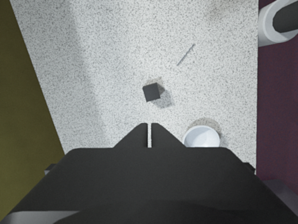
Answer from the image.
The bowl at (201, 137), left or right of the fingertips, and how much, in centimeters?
Right by 14.8 cm.

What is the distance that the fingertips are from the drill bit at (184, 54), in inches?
12.1 in.

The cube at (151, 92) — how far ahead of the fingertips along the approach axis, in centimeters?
25.1 cm.

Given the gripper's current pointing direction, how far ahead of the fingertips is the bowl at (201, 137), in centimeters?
28.1 cm.

